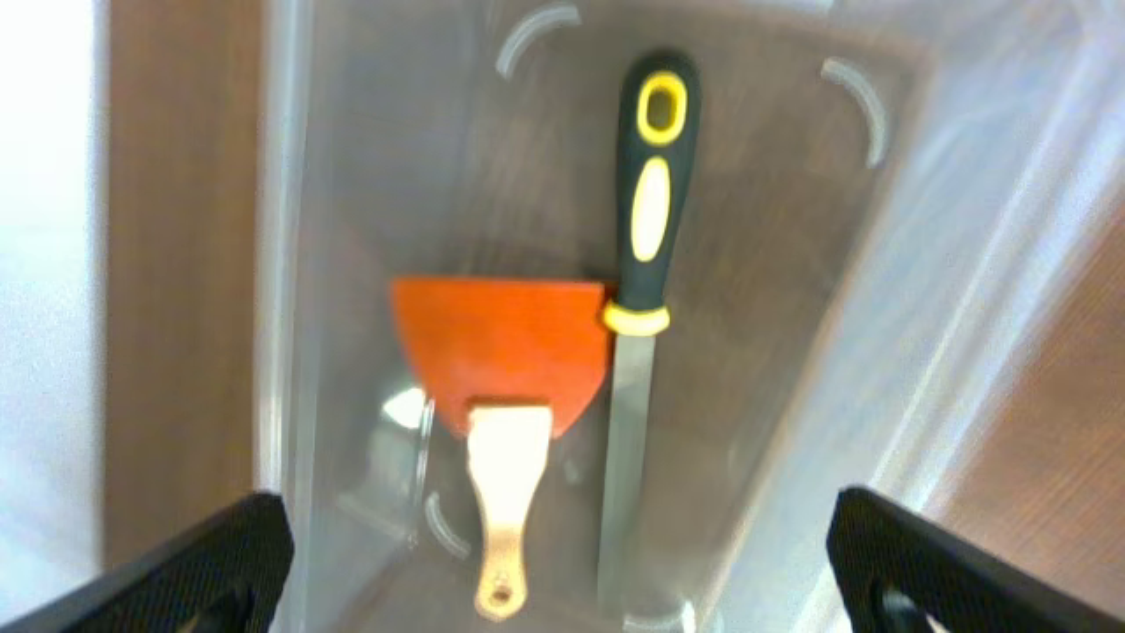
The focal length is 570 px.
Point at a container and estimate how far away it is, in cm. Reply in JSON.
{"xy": [904, 192], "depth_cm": 20.0}
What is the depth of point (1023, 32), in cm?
17.6
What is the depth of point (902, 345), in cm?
21.5
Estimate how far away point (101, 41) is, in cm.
29.8
